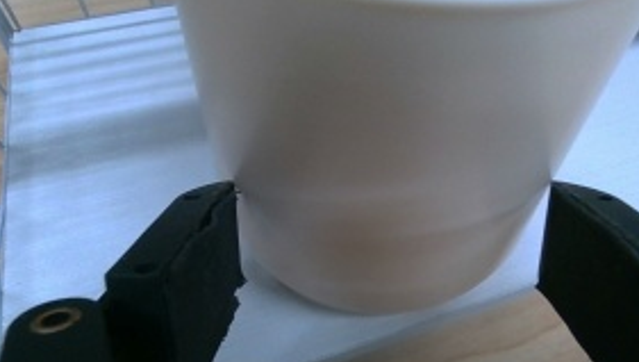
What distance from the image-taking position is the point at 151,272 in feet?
0.21

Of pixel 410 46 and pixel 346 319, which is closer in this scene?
pixel 410 46

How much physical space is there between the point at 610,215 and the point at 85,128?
152 mm

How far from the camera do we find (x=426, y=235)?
0.08 meters

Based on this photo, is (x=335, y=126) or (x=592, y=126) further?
(x=592, y=126)

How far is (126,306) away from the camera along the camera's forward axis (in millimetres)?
65

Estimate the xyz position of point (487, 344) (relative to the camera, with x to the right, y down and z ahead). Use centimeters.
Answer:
(4.7, 4.6, 13.6)

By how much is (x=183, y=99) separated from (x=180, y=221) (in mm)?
102

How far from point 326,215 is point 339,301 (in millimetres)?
45

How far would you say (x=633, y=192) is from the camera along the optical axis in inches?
5.83

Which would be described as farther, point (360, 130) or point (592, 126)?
point (592, 126)

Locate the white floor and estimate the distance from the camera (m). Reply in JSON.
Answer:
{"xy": [89, 142], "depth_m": 0.161}

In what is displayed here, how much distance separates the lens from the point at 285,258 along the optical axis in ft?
0.32

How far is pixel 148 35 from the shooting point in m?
0.19

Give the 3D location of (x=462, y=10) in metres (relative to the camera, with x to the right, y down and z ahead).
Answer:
(0.015, -0.017, 0.050)

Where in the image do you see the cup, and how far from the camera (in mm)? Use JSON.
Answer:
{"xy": [396, 128], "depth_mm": 66}

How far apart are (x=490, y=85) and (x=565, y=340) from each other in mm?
102

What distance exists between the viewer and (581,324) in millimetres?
81

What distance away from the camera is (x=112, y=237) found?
140 mm
